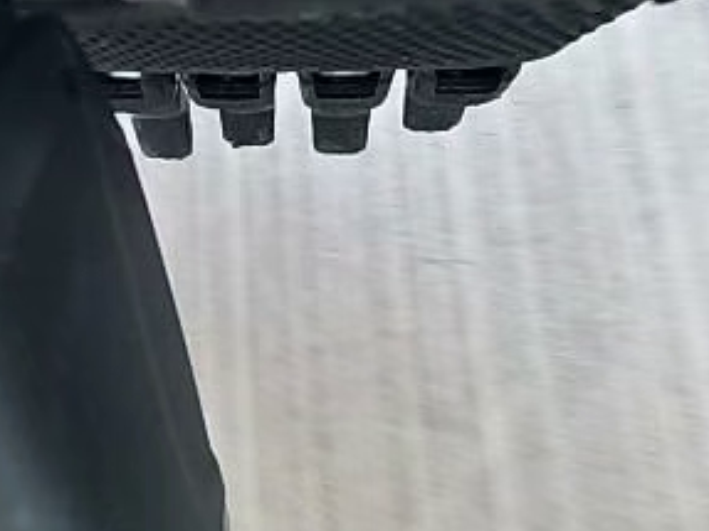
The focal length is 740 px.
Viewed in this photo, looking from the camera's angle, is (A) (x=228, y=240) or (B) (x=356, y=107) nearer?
(B) (x=356, y=107)

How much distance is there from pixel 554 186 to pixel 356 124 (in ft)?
1.984

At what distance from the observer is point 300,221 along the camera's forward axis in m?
0.843

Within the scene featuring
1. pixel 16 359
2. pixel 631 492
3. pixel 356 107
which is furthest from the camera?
pixel 631 492

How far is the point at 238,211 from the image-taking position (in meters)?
0.890

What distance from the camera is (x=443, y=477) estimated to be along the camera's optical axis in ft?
2.309

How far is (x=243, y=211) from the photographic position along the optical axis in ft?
2.906

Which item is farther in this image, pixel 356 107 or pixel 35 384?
pixel 356 107

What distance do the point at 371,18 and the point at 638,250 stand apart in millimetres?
630

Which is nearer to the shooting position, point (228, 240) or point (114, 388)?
point (114, 388)

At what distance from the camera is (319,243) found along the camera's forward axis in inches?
32.43

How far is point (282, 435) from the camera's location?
31.28 inches

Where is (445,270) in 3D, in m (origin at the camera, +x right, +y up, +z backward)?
(0.087, -0.006, -0.747)

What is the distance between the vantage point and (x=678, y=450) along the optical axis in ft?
2.033

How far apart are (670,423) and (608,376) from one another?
0.058m

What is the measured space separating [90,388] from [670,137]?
2.280ft

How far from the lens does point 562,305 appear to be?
687 millimetres

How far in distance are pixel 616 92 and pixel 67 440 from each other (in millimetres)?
721

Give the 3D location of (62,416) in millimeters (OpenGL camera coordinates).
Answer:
(-20, -10, -48)

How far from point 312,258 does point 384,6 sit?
761 mm

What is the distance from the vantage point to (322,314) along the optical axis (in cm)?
80.4

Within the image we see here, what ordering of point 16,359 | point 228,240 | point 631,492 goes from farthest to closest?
point 228,240 → point 631,492 → point 16,359

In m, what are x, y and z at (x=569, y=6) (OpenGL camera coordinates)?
(0.020, 0.024, -0.073)
